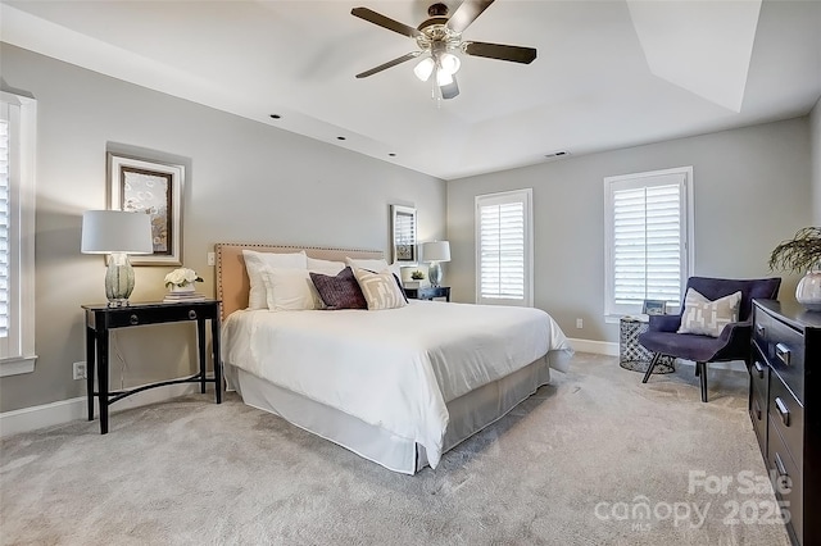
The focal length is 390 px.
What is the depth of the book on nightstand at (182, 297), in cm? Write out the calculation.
Opposite edges: (163, 299), (205, 297)
Actual size ~ 32.5 cm
Size in pixels = sqrt((205 - 163)**2 + (299 - 297)**2) = 42 px
Depth = focal length * actual size / size in pixels = 390 * 32.5 / 42 = 301.8 cm
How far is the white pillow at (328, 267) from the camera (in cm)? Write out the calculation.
Opposite edges: (306, 262), (345, 267)
Actual size ~ 39.4 cm
Size in pixels = sqrt((345 - 306)**2 + (267 - 262)**2) = 39 px
Depth = focal length * actual size / size in pixels = 390 * 39.4 / 39 = 394.0 cm
